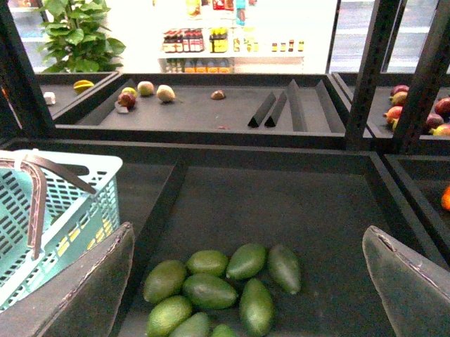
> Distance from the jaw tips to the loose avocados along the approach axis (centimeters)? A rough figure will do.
24 cm
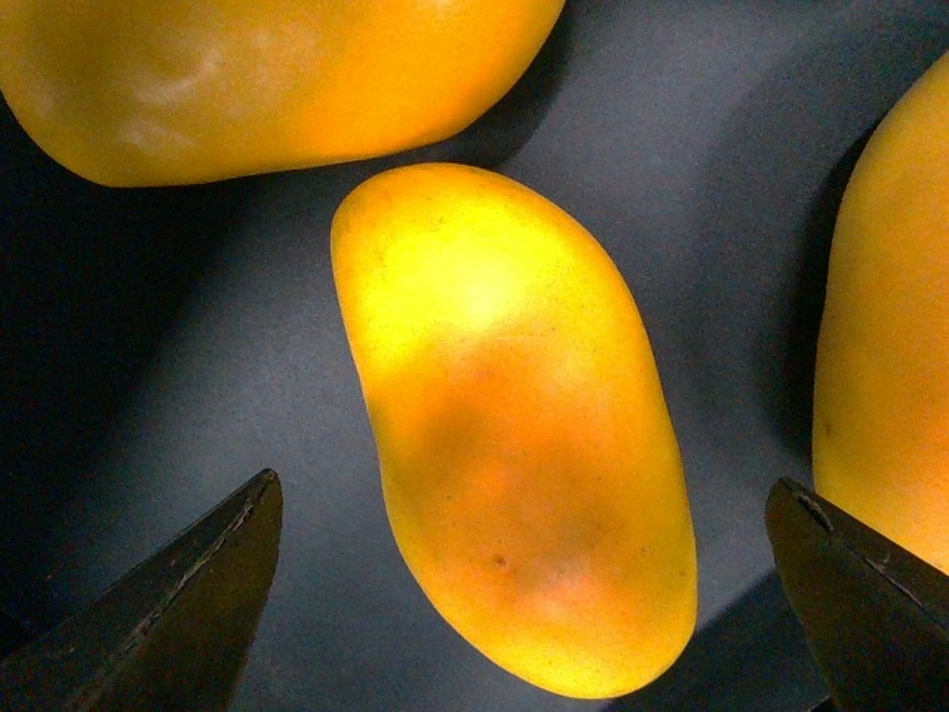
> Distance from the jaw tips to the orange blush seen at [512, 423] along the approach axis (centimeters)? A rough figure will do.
1 cm
